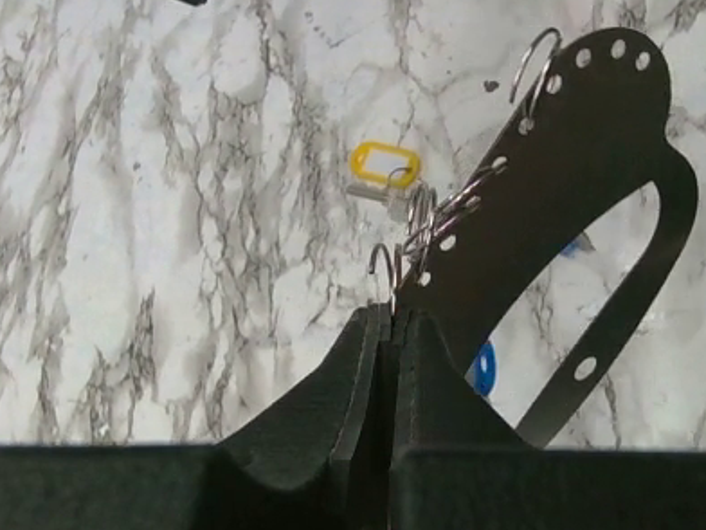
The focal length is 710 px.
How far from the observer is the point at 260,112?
0.475 meters

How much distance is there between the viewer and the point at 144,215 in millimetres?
508

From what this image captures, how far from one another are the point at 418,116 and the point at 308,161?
0.077m

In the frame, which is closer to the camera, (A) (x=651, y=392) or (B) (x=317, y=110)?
(A) (x=651, y=392)

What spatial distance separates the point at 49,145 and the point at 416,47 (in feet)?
1.114

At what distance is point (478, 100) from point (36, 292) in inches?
14.30

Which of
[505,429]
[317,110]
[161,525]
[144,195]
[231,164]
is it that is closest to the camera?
[161,525]

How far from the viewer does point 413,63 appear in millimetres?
415

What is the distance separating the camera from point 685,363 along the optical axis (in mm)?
289

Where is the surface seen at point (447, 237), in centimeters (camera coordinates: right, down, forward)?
(2.0, -0.6, 14.6)

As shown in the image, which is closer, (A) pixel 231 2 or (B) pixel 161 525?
(B) pixel 161 525

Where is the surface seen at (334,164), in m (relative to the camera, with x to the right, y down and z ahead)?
(-0.011, -0.060, 0.427)

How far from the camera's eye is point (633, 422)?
0.294 m

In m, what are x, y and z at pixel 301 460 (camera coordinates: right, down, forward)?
(-0.005, 0.020, 0.074)

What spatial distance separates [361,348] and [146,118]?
18.34 inches

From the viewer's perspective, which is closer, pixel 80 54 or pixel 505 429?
pixel 505 429

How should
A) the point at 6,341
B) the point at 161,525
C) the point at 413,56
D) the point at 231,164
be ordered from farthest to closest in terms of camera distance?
the point at 6,341, the point at 231,164, the point at 413,56, the point at 161,525

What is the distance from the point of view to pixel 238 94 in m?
0.491

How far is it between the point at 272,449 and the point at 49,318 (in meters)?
0.499

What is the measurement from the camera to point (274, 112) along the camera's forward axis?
46.7cm

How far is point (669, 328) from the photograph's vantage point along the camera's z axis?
0.971 ft

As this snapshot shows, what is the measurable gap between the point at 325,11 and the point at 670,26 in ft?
0.750

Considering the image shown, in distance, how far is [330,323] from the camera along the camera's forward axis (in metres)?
0.395
